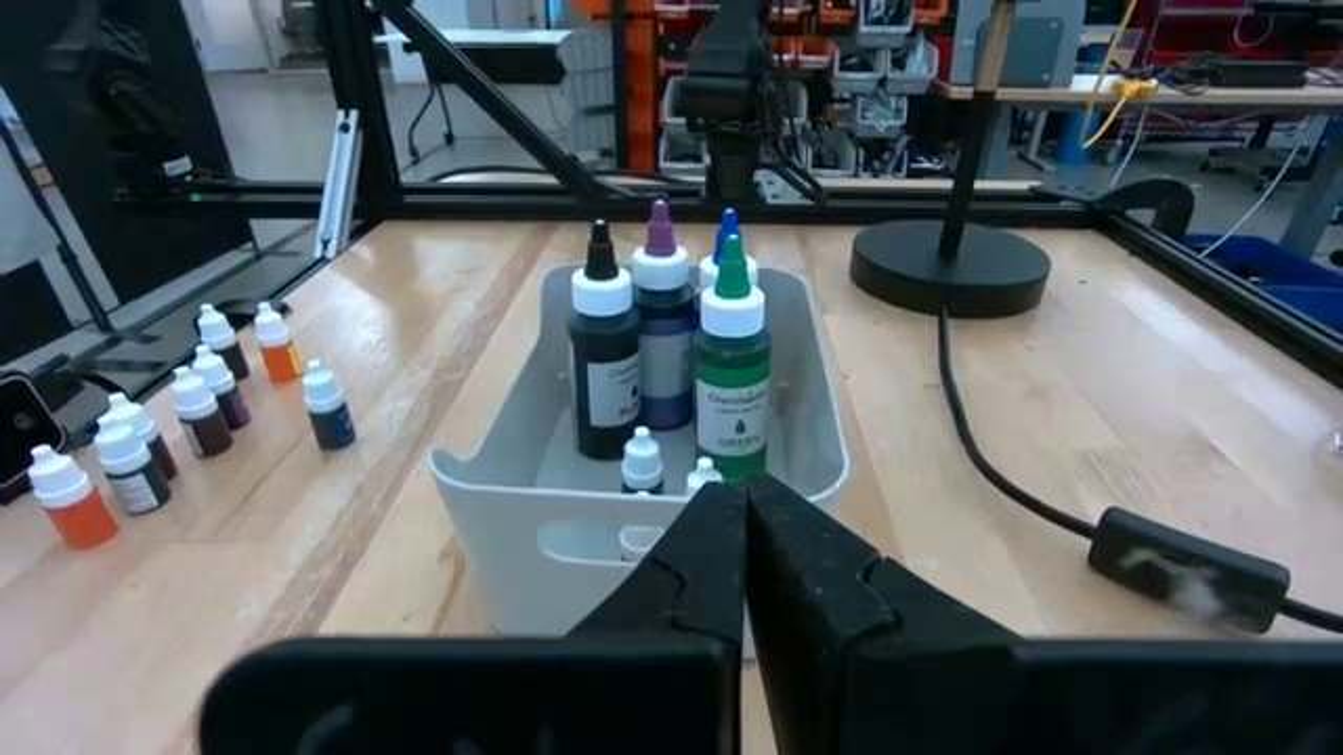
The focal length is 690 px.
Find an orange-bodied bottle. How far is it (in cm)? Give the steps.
Location: (72, 502)
Endpoints: (39, 447), (98, 544)
Size in pixels = sqrt((98 - 39)**2 + (544 - 447)**2) = 114 px
Real size ~ 4.8 cm
Distance = focal length * real size / size in pixels = 690 * 4.8 / 114 = 29.1 cm
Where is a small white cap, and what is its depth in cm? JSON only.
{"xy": [273, 332], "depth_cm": 41.1}
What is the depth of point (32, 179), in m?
2.002
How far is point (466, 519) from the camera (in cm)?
21.7
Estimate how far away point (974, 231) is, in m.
0.587
